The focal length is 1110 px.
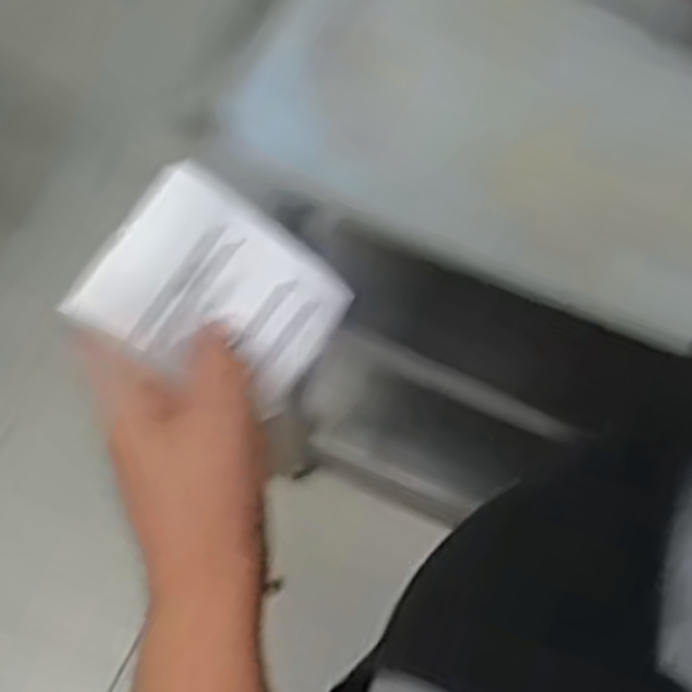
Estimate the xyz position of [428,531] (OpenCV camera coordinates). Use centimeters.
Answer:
(10.3, 23.0, 140.7)

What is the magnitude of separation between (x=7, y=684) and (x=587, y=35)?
1.17 metres

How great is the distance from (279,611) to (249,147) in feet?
2.71

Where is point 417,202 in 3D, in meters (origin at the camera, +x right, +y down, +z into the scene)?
(0.040, -0.081, 0.617)

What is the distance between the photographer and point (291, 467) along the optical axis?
1.38 m

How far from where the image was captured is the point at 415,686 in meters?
0.33

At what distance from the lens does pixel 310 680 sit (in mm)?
1300

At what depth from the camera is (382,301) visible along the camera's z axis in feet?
3.04

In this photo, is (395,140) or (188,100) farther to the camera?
(188,100)

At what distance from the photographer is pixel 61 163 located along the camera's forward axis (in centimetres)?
163.0

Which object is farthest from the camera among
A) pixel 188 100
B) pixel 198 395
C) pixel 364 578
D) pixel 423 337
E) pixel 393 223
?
pixel 188 100

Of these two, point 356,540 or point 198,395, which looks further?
point 356,540

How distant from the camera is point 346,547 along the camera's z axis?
1376mm

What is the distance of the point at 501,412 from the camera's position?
96.8 cm

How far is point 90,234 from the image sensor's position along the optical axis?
1.66m

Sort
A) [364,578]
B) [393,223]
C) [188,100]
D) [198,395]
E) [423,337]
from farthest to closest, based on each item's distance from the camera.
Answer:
[188,100], [364,578], [423,337], [393,223], [198,395]

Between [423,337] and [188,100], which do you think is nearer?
[423,337]

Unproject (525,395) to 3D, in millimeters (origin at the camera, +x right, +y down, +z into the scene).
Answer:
(151, 40, 938)

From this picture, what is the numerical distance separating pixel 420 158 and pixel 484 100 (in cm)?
5.3

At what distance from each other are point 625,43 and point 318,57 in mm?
183

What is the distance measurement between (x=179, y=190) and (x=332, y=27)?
24.1 centimetres

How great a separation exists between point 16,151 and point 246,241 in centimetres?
123.7

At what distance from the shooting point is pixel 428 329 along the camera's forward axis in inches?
36.54
